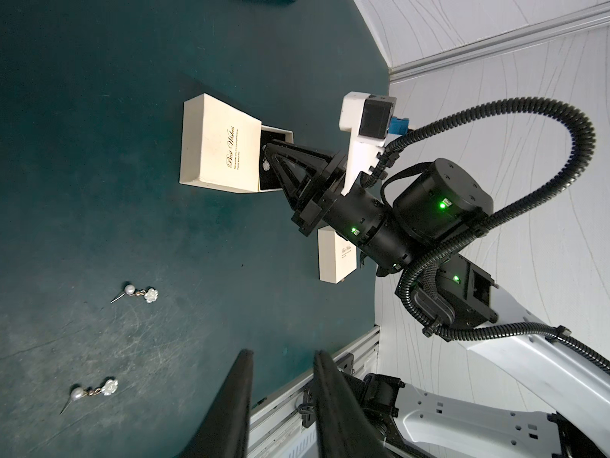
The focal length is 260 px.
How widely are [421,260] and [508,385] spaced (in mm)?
610

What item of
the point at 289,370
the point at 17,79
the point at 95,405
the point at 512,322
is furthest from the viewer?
the point at 289,370

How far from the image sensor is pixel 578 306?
0.577m

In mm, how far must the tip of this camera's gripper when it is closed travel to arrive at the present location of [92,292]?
189

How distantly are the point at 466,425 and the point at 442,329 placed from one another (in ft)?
0.750

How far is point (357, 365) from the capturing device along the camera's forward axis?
65.9 centimetres

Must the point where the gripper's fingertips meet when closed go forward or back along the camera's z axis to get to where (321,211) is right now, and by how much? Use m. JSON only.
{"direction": "forward", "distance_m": 0.175}

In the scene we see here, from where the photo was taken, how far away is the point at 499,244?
647 mm

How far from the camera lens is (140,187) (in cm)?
21.8

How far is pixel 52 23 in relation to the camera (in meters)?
0.162

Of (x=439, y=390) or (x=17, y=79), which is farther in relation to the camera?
(x=439, y=390)

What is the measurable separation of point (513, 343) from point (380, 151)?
0.218 meters

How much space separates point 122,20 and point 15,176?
14.2 centimetres

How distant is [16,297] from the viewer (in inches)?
6.23

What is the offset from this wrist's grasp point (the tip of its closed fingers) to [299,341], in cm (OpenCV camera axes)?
(-0.4, 13.1, 34.7)

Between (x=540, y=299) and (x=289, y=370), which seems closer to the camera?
(x=289, y=370)

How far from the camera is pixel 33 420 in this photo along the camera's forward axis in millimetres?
170

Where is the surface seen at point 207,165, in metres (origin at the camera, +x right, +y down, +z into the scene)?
(-0.093, -0.056, 0.234)

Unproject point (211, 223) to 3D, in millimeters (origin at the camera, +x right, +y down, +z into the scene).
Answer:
(-106, -6, 282)

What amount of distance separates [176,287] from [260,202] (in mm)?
146

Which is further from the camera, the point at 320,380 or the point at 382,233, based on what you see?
the point at 382,233

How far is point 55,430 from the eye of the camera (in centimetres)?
18.1

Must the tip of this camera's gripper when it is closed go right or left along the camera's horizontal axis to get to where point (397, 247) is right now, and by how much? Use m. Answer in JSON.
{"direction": "right", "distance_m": 0.100}

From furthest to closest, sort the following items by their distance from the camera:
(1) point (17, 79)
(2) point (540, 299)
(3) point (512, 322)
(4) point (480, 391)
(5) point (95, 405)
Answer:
(4) point (480, 391)
(2) point (540, 299)
(3) point (512, 322)
(5) point (95, 405)
(1) point (17, 79)

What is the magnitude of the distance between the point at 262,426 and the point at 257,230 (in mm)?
269

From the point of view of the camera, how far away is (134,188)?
0.213 meters

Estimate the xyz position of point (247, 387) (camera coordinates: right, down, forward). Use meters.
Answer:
(-0.019, 0.048, 0.083)
